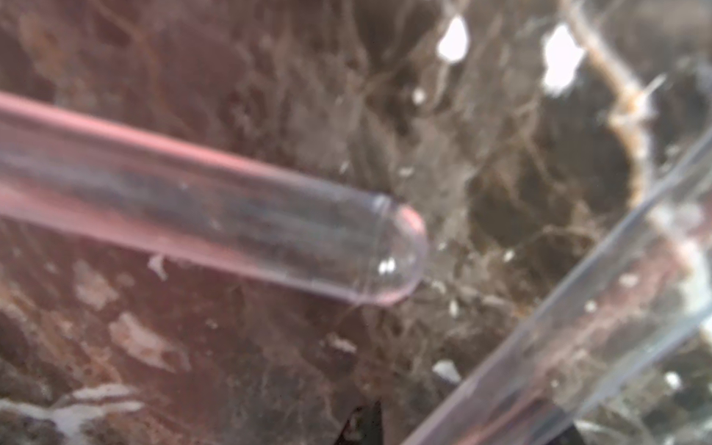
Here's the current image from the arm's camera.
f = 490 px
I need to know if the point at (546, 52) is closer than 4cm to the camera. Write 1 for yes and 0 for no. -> 0
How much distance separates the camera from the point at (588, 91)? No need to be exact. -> From the look of it, the point at (588, 91) is 6cm from the camera.
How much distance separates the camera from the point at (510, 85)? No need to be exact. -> The estimated depth of the point at (510, 85) from the camera is 6cm.
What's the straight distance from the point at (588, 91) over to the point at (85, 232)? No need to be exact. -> The segment joining the point at (588, 91) and the point at (85, 232) has a length of 8cm.
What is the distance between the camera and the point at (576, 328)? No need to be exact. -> The photo places the point at (576, 328) at a depth of 8cm.
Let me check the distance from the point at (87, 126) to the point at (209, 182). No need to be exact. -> The 3D distance between the point at (87, 126) and the point at (209, 182) comes to 2cm.
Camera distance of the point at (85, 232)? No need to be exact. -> The point at (85, 232) appears at a camera distance of 9cm.
